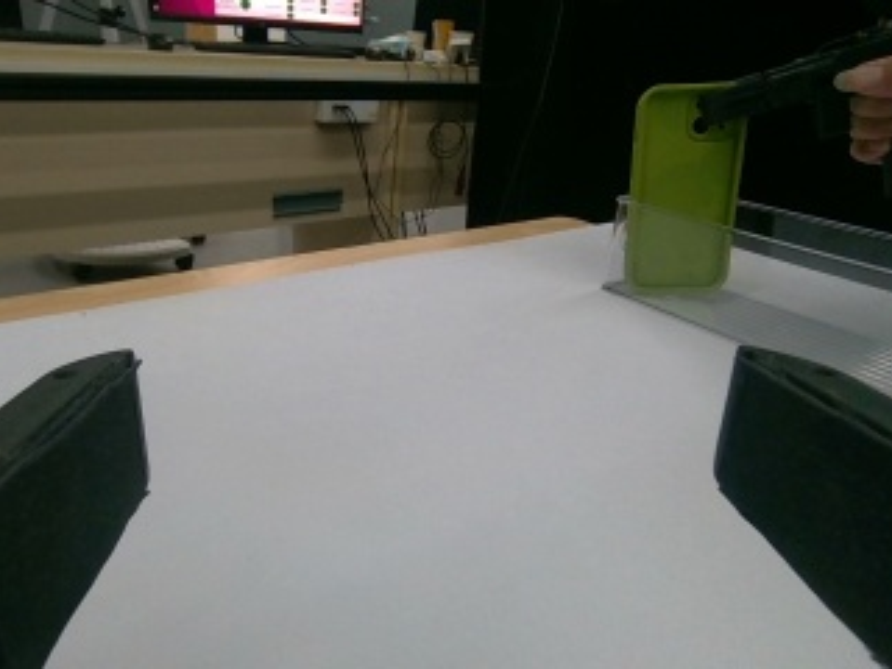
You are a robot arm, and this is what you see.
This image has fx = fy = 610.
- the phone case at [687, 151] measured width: 8.1 cm
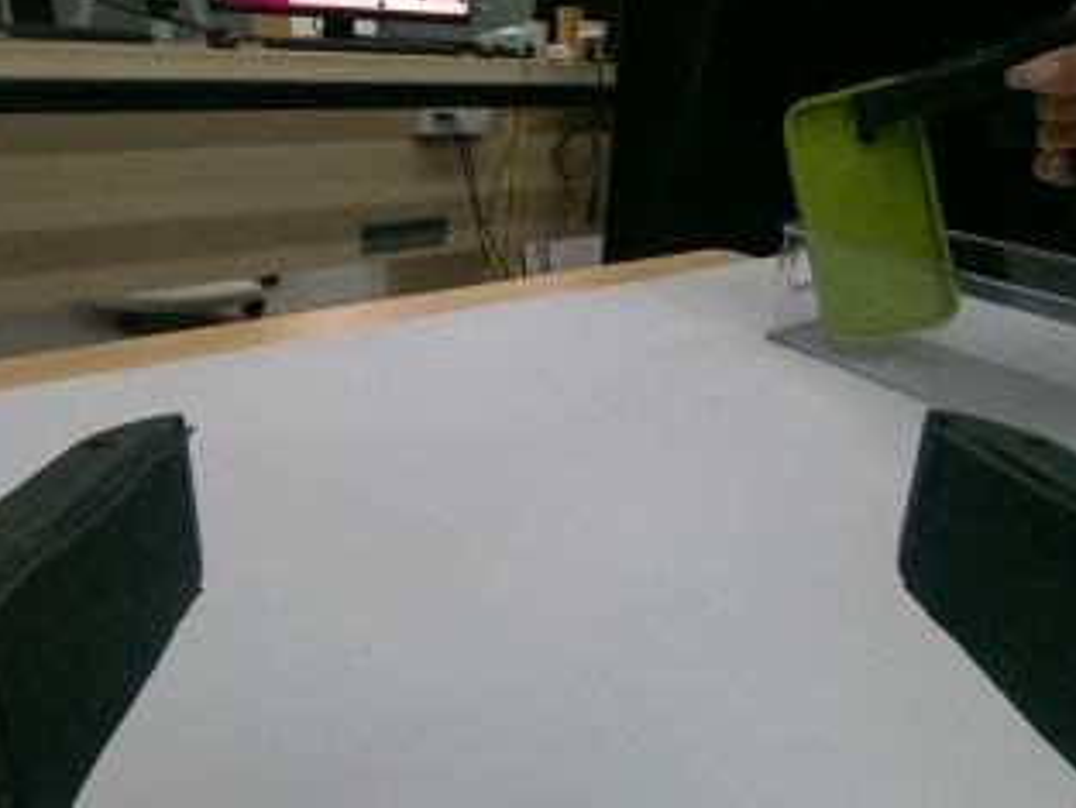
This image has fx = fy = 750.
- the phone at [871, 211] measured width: 8.2 cm
